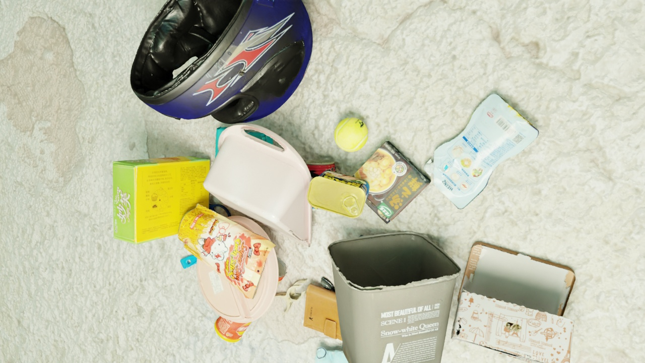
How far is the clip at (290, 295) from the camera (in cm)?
101.1
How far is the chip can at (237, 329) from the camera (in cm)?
102.8
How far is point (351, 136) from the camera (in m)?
0.848
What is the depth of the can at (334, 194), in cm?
83.7
